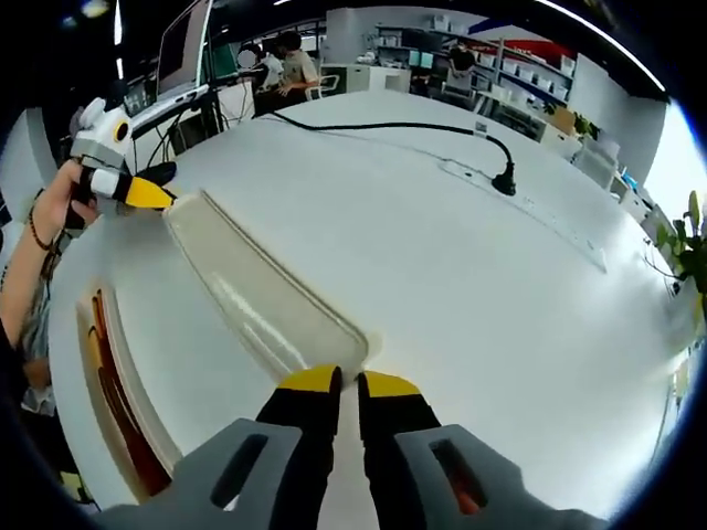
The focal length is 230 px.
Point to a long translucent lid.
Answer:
(265,298)

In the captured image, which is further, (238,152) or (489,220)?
(238,152)

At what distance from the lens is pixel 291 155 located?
293 mm

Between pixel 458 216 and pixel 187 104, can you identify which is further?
pixel 187 104

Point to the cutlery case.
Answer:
[111, 387]

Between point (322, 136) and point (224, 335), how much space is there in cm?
33.0

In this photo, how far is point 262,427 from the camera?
0.05 m

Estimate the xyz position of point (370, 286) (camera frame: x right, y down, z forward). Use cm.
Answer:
(1.4, 1.5, 16.1)

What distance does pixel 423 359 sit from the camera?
12.8cm

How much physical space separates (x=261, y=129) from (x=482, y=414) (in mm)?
517

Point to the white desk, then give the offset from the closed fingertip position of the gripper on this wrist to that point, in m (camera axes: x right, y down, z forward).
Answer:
(442, 254), offset (0.064, -0.063, 0.054)

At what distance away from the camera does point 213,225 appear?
0.654ft

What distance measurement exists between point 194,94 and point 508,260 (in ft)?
1.70

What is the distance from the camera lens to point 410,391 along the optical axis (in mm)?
81

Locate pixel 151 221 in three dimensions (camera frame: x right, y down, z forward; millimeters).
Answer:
(-249, -54, 209)

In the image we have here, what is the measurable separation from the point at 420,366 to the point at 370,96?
765 mm

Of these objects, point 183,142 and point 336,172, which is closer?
point 336,172

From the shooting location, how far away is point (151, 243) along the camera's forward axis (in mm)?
185

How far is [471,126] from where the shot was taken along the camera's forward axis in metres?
0.47

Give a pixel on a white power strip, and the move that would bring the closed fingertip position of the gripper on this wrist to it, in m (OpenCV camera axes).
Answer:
(530, 204), offset (0.237, -0.137, 0.117)

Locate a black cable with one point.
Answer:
(392, 125)

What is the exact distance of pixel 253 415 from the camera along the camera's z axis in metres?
0.10
